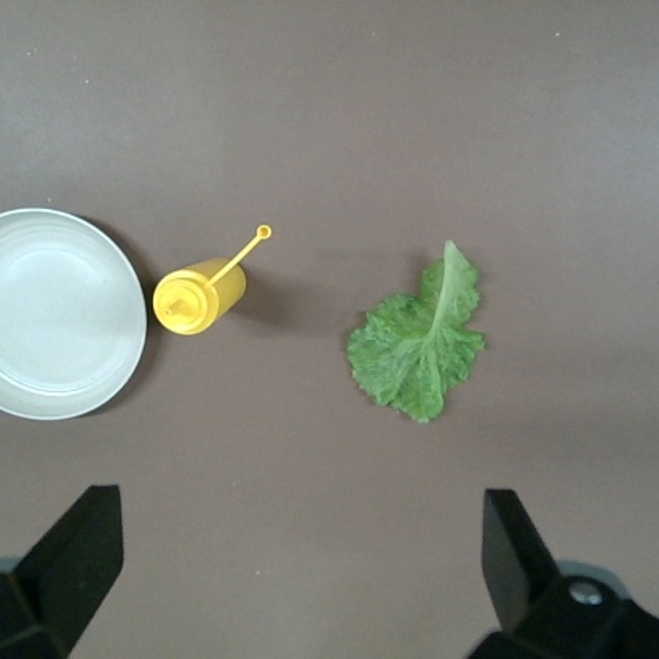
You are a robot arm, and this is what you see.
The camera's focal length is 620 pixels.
After a 90-degree clockwise rotation of the image, is the yellow squeeze bottle at (193, 295) positioned below or above the leaf at (414, 348)?
Above
If a grasp were aimed at the exact centre of this view, on which side of the gripper would the yellow squeeze bottle at (193, 295) be, left or right?
Left
